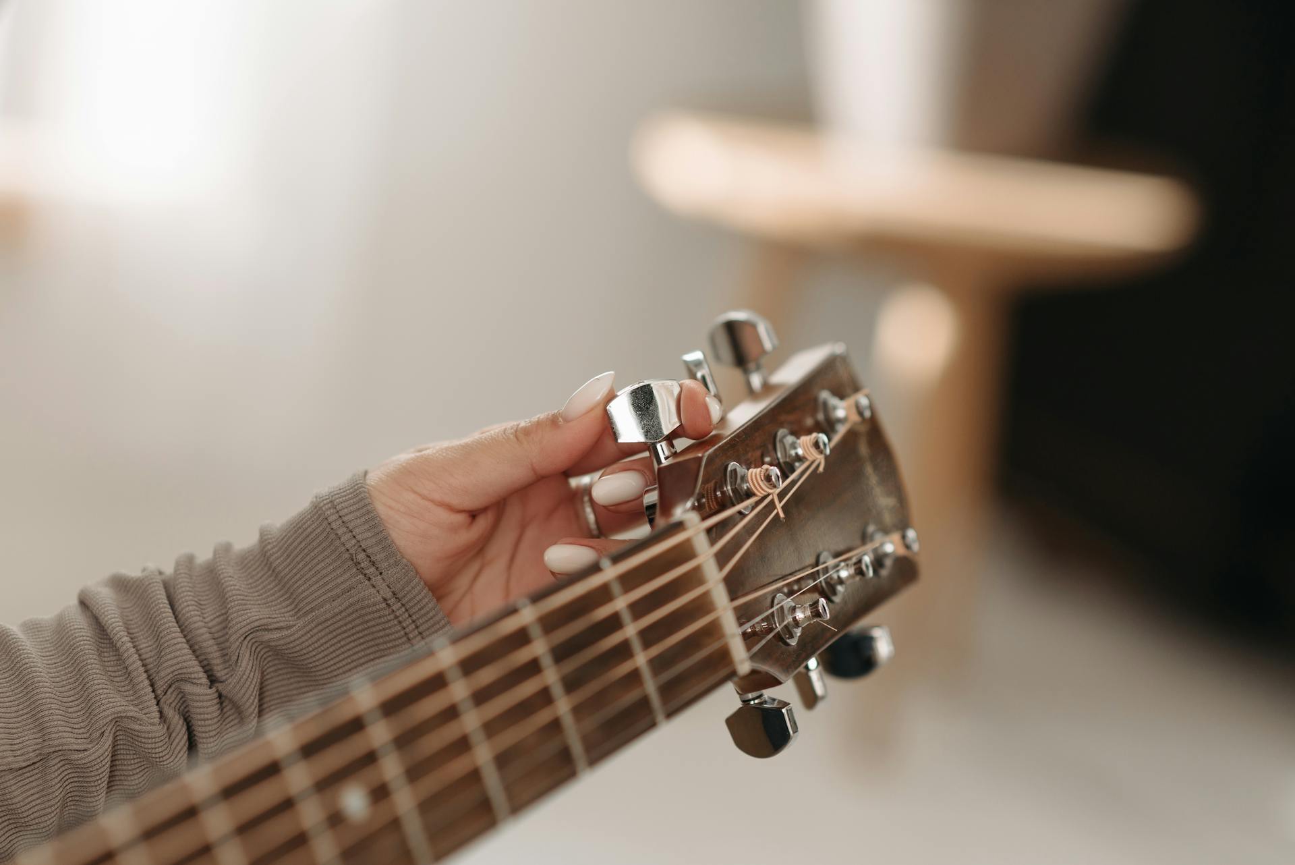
> Ignore everything else; how wide is the guitar headstock located at x=793, y=522 (mm)?
Approx. 82 millimetres.
> Ignore everything else; how wide is the tuning peg located at x=647, y=416 (mm)?
Approx. 23 millimetres.
> Need depth of the guitar headstock located at x=793, y=522 from the camera. In mm, please.
Approx. 458 millimetres.
